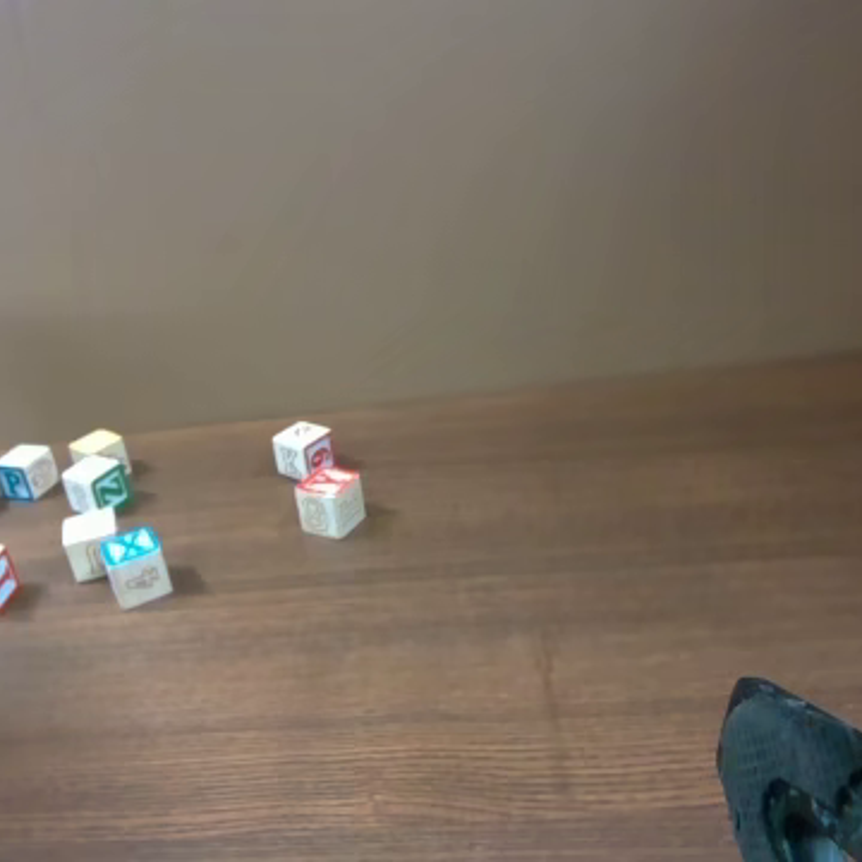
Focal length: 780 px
Tell me how far into the scene the pale cube at (85, 527) sits, measured from the camera. Use cm. Roughly is fine. Return JSON. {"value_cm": 46}
I need to center on the horse cube at (331, 494). Shift left or right? Return JSON. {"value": "left"}
Can you confirm the pale cube at (85, 527) lies to the right of the end effector? Return JSON. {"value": false}
How far does the arm still need to advance before the fingertips are even with the horse cube at (331, 494) in cm? Roughly is fine. Return JSON. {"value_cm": 33}
